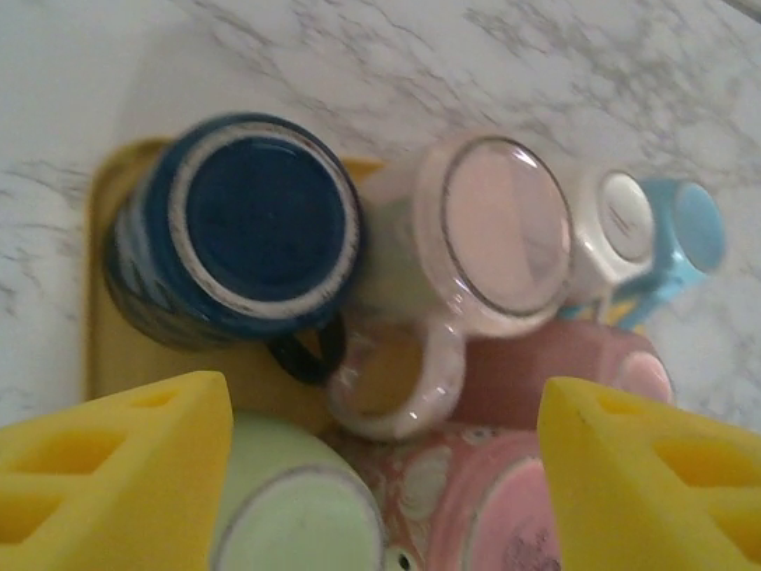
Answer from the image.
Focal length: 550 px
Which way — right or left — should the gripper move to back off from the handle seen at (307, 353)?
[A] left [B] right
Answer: [B] right
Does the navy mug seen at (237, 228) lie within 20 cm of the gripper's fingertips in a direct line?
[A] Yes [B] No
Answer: [A] Yes
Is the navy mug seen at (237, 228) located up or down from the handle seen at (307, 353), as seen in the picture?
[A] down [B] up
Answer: [B] up
